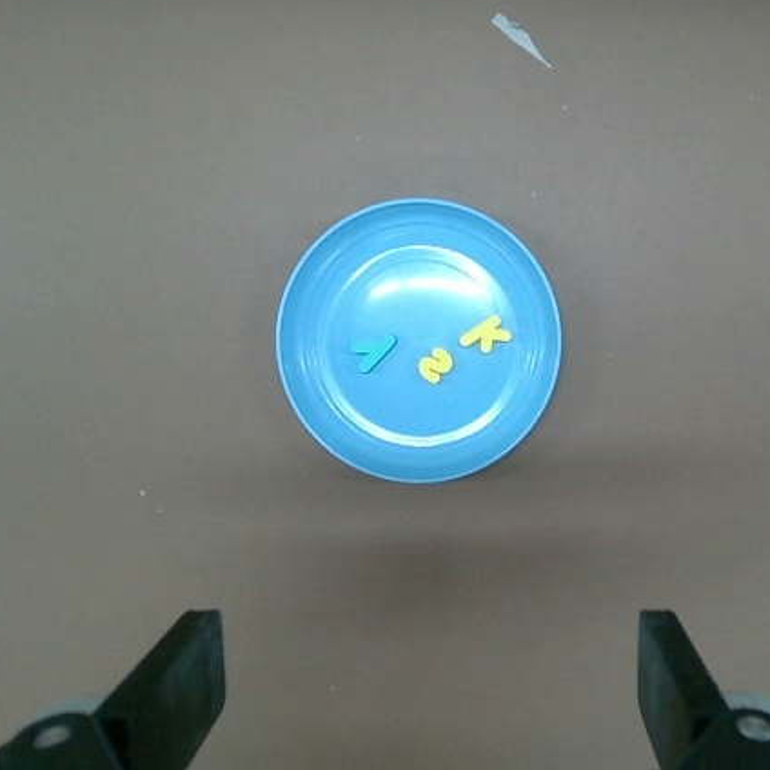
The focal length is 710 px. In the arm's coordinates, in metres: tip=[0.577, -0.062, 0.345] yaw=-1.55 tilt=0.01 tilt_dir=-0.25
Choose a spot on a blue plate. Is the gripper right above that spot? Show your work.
Blue plate: pixel (400, 433)
Where the gripper would land: (463, 406)
Error right in the image ≈ -0.045 m
Error up in the image ≈ -0.017 m
Image right, in the arm's axes = (cos(yaw), sin(yaw)) = (cos(-1.55), sin(-1.55)) = (0.021, -1.000)
Image up, in the arm's axes = (-sin(yaw), cos(yaw)) = (1.000, 0.021)
Move = error right × image right + error up × image up = -0.045 × (0.021, -1.000) + (-0.017) × (1.000, 0.021) = (-0.018, 0.045) m
New position = tip + move = (0.577, -0.062) + (-0.018, 0.045) = (0.559, -0.017) m
Length of the move = √((-0.018)² + 0.045²) = 0.048 m
Lined up (within 0.02 m)? 0.048 ≥ 0.02, so no
